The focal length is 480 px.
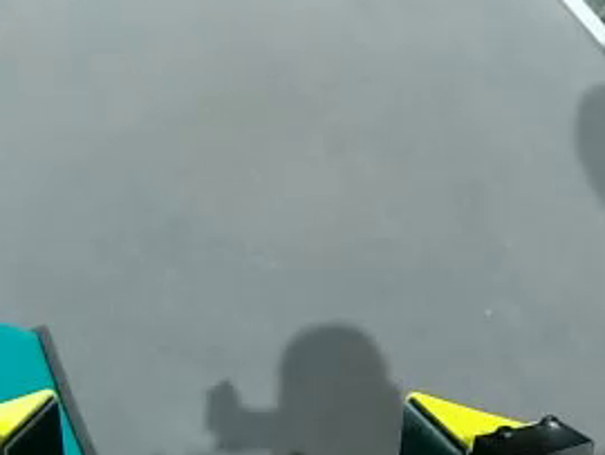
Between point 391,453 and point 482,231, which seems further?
point 482,231

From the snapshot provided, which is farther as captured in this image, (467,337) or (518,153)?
(518,153)

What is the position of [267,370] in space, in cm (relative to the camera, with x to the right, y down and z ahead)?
(-2.2, 9.7, 31.1)

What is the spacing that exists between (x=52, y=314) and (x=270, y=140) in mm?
216

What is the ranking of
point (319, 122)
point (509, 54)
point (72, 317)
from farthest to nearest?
1. point (509, 54)
2. point (319, 122)
3. point (72, 317)

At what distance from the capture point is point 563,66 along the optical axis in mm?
410

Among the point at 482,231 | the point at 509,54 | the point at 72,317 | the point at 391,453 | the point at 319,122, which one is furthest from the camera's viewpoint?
the point at 509,54

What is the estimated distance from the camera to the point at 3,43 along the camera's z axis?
0.40m

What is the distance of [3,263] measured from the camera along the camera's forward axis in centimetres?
32.8

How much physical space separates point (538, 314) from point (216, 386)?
24.5cm

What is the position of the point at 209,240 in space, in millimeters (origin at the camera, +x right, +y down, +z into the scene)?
(-67, 10, 339)

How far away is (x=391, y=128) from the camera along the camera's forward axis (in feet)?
1.23

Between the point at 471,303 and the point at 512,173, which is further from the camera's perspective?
the point at 512,173

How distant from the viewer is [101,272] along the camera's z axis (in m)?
0.33

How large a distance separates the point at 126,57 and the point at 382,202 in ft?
0.86

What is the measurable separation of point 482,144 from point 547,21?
0.20m

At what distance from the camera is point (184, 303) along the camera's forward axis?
324 millimetres

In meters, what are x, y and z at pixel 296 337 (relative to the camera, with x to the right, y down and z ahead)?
(-0.003, 0.075, 0.320)

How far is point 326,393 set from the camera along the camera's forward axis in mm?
308

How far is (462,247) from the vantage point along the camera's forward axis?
34.4 centimetres

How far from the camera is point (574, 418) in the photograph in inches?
11.93

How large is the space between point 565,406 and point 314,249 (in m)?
0.23

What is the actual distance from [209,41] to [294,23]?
8.0cm
